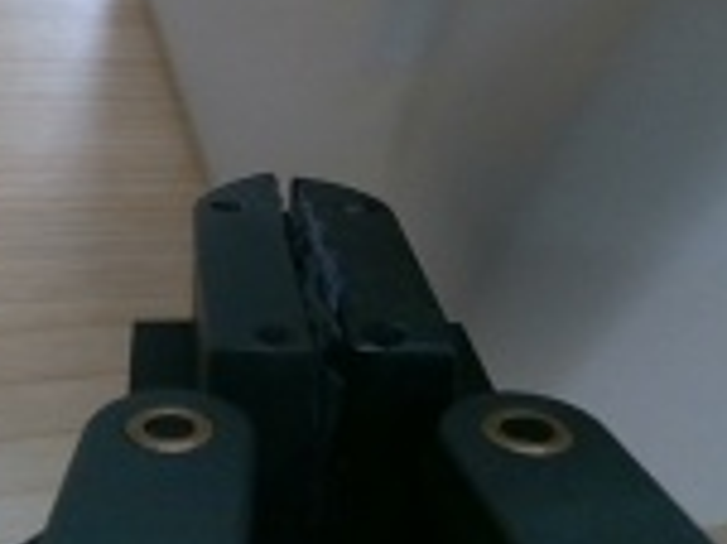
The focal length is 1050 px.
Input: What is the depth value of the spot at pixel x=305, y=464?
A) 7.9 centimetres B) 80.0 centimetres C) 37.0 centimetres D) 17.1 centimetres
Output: A
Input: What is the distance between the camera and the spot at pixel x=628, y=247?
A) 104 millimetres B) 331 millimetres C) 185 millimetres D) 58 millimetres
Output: A
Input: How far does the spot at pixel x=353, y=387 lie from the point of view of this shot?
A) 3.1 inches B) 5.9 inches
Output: A
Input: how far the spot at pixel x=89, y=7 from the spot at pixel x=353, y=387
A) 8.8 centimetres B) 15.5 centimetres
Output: B
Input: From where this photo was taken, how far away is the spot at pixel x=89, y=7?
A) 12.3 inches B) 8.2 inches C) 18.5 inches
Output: B
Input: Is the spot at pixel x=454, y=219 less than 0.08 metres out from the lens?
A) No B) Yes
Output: A
